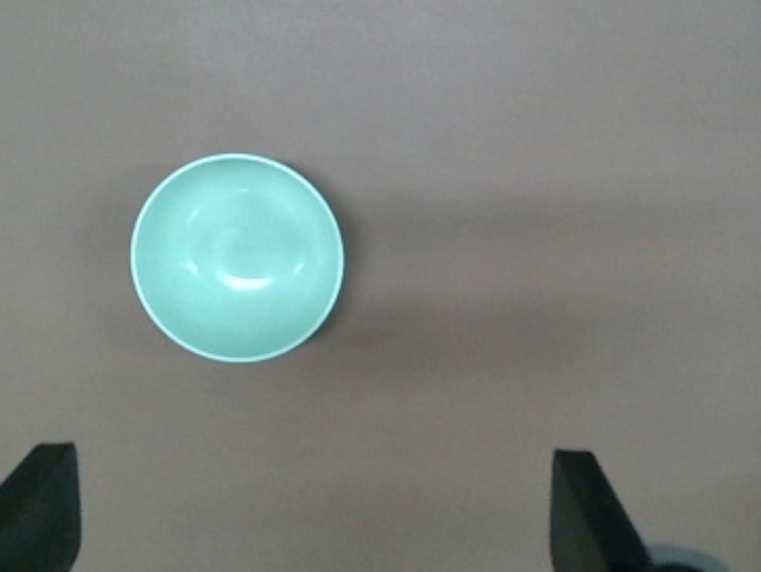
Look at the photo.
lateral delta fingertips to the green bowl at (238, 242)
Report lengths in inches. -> 3.1 inches left
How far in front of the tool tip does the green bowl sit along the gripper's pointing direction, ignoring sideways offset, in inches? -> 15.3 inches
